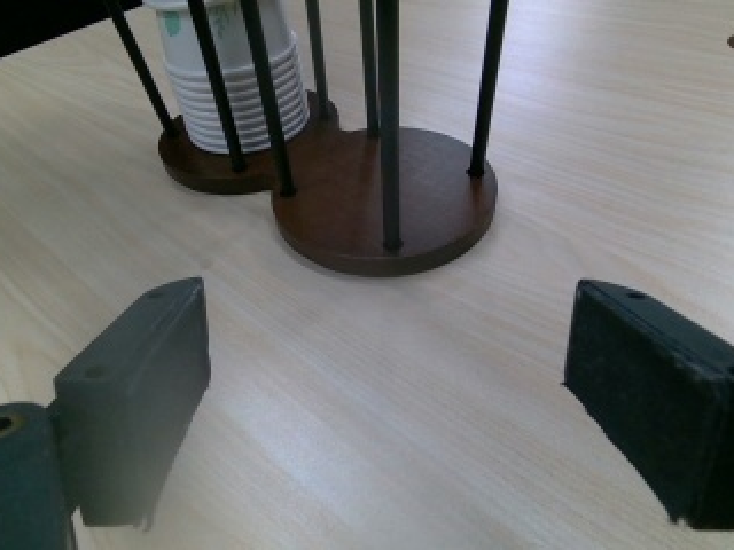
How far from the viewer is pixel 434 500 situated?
0.146m

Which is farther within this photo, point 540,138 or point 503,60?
point 503,60

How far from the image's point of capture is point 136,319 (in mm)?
77

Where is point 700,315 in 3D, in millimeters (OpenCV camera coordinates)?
(122, 15, 188)

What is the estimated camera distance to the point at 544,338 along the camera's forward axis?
0.185 metres

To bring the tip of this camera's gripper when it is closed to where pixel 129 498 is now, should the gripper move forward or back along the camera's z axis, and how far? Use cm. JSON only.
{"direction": "back", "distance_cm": 4.6}

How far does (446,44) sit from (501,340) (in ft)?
0.928

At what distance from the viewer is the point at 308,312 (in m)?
0.200

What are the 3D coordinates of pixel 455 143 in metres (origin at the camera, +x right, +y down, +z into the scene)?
(0.045, -0.068, 0.261)

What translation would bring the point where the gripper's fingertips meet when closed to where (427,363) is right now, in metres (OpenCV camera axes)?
(0.018, 0.025, 0.067)

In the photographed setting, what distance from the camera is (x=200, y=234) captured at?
0.791 ft

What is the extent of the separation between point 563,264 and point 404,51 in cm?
24.4

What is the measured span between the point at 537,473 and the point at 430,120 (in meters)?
0.217

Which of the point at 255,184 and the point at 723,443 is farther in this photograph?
the point at 255,184

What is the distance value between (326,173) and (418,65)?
0.526 feet

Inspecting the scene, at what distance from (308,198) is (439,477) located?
13.9 centimetres

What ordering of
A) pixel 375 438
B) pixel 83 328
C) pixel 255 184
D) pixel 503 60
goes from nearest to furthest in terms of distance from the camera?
pixel 375 438 < pixel 83 328 < pixel 255 184 < pixel 503 60

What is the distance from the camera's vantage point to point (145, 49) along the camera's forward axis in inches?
17.20

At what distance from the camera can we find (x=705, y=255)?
0.208m

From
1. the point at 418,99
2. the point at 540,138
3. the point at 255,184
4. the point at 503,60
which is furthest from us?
the point at 503,60

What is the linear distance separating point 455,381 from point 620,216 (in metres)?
0.119

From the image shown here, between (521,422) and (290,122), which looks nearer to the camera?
(521,422)

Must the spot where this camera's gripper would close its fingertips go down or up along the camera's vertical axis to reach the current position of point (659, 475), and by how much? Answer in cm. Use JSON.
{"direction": "down", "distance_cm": 2.4}

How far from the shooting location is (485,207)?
0.223 m

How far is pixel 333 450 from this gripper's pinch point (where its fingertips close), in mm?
69

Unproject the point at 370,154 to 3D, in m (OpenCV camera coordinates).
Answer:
(0.001, -0.062, 0.259)

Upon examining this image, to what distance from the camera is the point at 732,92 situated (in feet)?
0.980
